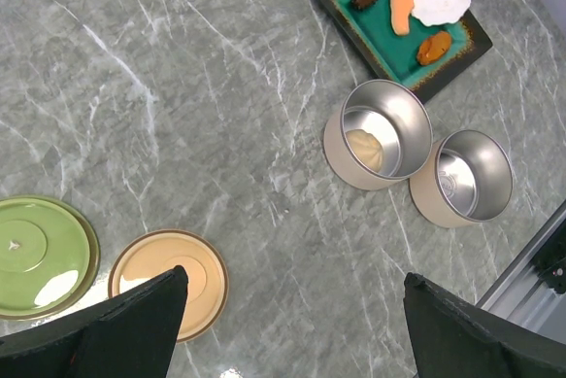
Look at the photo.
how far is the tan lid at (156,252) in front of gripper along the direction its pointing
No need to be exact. 143 millimeters ahead.
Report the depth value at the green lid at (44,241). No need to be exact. It's roughly 343 millimeters from the lens.
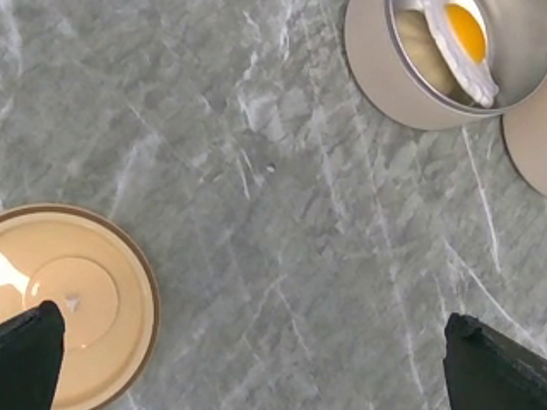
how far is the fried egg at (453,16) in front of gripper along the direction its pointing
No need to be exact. 268 millimeters ahead.
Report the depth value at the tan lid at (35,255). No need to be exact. It's roughly 342 millimeters from the lens.
